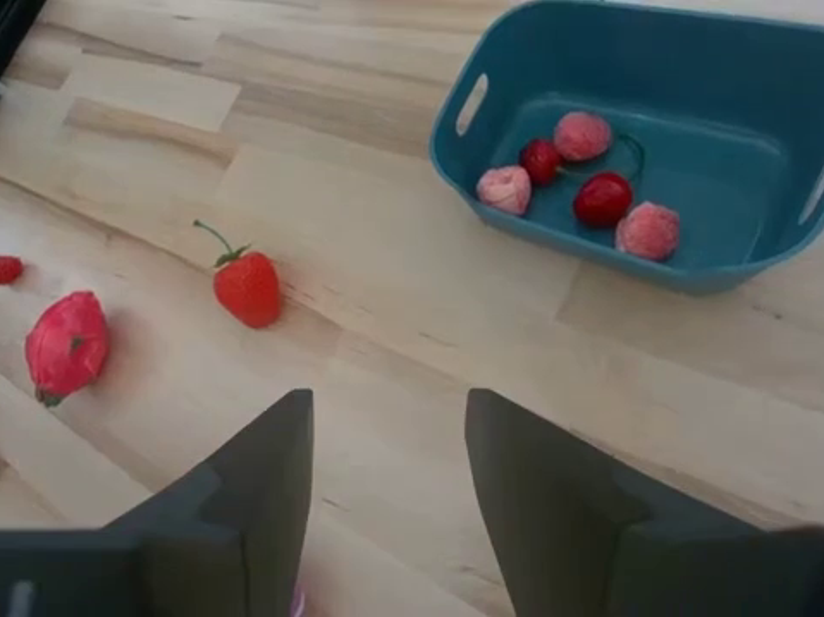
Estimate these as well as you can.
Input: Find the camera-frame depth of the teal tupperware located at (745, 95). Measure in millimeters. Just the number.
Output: 245
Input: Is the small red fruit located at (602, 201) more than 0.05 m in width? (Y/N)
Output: N
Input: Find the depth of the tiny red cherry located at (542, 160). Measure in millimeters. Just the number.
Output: 278
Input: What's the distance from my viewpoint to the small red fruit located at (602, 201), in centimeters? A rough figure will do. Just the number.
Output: 26
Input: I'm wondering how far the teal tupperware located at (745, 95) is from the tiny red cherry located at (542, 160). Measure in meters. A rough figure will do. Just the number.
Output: 0.09
